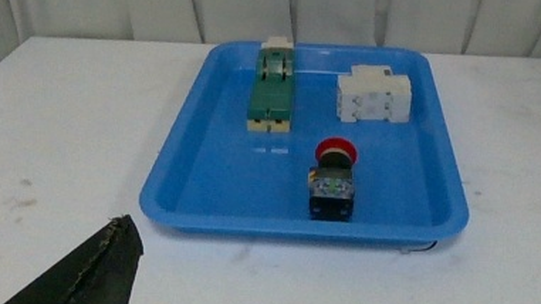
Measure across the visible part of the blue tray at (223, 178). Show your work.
Real size ≈ 26.1 cm
Edges: (171, 131), (452, 151)
Size in the image = sqrt((452 - 171)^2 + (151 - 131)^2) = 282 px
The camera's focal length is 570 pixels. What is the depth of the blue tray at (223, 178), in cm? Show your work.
Distance = focal length * real size / size in the image = 570 * 26.1 / 282 = 52.8 cm
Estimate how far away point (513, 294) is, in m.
0.418
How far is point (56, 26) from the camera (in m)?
0.743
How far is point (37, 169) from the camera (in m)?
0.532
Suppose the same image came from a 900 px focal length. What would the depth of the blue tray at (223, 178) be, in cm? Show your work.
Distance = focal length * real size / size in the image = 900 * 26.1 / 282 = 83.3 cm
